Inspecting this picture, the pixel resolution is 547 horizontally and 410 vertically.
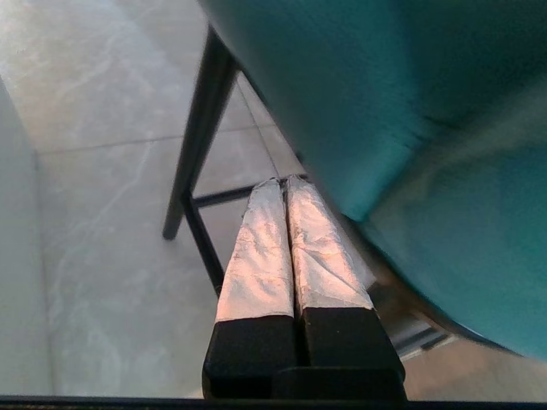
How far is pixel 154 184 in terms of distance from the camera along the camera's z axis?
80.7 cm

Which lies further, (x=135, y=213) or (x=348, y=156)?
(x=135, y=213)

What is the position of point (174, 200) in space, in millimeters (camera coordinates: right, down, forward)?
(-165, -8, 603)

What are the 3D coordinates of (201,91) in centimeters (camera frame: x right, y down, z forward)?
(-7.7, -12.1, 39.1)

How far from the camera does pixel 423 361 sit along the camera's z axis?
0.753 metres

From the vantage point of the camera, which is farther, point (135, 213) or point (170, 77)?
point (170, 77)

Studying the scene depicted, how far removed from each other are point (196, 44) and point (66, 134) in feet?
1.573

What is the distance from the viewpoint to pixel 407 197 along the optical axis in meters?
0.133

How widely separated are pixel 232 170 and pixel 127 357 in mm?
464

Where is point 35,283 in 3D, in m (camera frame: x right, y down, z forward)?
(-0.399, 0.131, 0.589)

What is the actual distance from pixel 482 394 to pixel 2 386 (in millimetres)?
814

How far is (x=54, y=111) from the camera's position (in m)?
0.841

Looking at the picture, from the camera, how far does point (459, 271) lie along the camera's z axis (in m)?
0.145

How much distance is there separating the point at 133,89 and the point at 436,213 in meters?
0.962

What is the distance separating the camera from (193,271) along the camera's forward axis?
0.727 meters

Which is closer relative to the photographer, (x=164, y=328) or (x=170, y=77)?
(x=164, y=328)

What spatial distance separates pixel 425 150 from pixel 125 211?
72.9 centimetres

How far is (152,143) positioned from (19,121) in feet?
0.901

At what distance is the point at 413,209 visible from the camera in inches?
5.31

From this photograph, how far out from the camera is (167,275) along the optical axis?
0.708 meters

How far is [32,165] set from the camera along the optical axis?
75.1 centimetres

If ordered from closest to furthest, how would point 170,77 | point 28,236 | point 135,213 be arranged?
point 28,236, point 135,213, point 170,77

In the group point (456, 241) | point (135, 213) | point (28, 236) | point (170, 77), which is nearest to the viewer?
point (456, 241)
